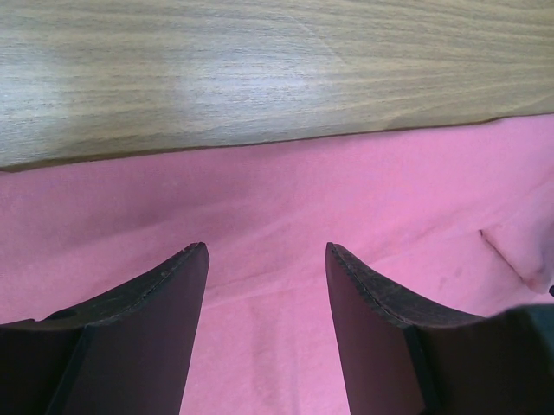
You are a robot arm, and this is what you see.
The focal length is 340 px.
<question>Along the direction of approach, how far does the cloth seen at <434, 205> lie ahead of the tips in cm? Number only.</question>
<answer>8.9</answer>
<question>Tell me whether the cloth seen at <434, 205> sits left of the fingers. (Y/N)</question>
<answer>N</answer>
